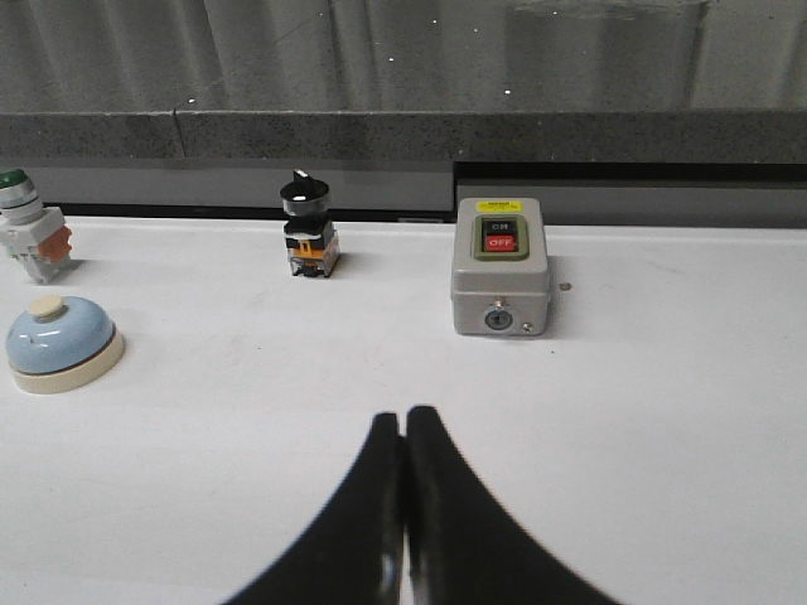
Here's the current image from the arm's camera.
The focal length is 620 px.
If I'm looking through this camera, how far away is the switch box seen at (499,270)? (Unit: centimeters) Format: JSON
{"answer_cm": 36.2}

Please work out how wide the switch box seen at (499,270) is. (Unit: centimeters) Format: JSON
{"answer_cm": 5.5}

